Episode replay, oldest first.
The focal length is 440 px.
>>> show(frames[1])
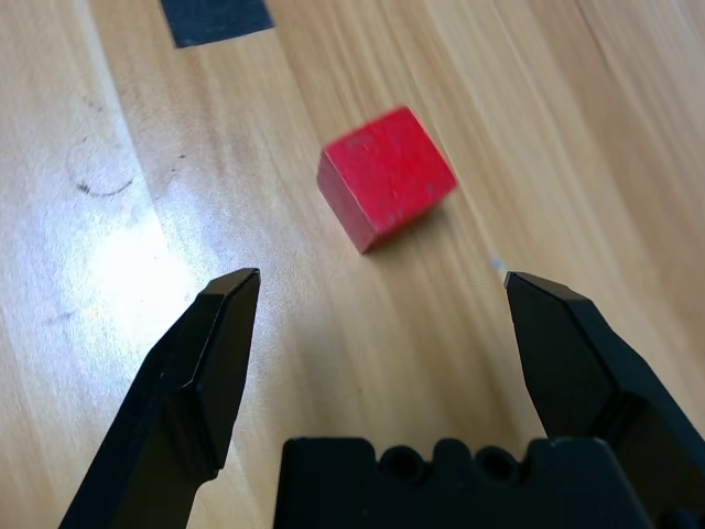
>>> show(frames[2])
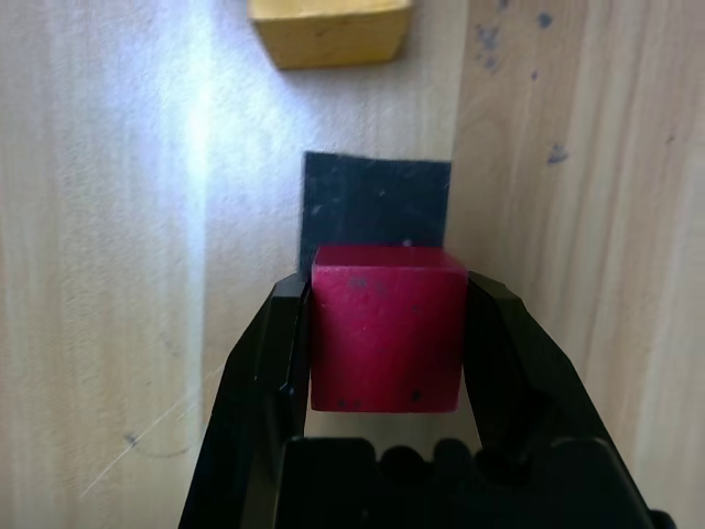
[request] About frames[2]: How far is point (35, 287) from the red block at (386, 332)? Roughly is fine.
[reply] 0.12 m.
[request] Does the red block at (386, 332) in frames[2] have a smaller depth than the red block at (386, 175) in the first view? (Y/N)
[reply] Y.
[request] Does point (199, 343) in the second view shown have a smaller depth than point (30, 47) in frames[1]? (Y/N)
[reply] Y.
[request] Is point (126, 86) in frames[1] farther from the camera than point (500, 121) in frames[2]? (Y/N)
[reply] Y.
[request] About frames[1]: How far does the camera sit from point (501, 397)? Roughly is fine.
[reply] 0.19 m.
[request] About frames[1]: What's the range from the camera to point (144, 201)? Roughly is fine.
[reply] 0.19 m.
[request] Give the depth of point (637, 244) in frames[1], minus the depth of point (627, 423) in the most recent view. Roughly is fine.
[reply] 0.05 m.
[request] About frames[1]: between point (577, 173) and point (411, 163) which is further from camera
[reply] Point (577, 173).
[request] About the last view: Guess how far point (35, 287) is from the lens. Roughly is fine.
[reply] 0.15 m.
